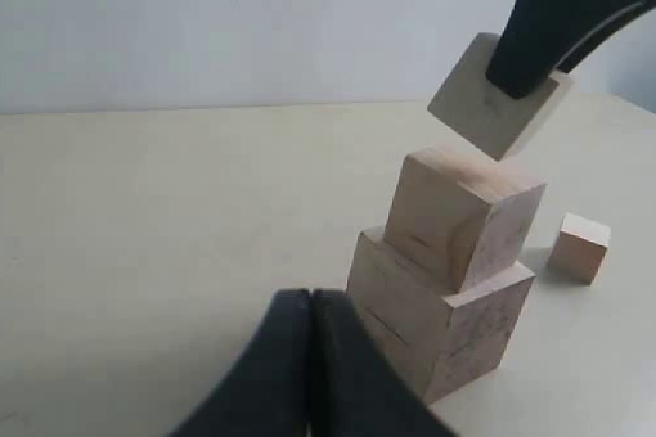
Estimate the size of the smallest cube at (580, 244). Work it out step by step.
Physical size ≈ 5.0 cm
Edge pixels: (570, 275), (590, 220)
Size in pixels = √((590 - 570)² + (275 - 220)²) = 59 px
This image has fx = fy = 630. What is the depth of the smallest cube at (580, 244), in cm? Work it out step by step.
Distance from the camera = focal length · physical size / size in pixels = 630 · 5.0 / 59 = 53.4 cm
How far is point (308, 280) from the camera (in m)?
0.479
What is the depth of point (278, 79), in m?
0.791
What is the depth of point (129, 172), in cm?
58.6
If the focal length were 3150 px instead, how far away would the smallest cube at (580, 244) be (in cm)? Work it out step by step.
Distance from the camera = focal length · physical size / size in pixels = 3150 · 5.0 / 59 = 266.9 cm
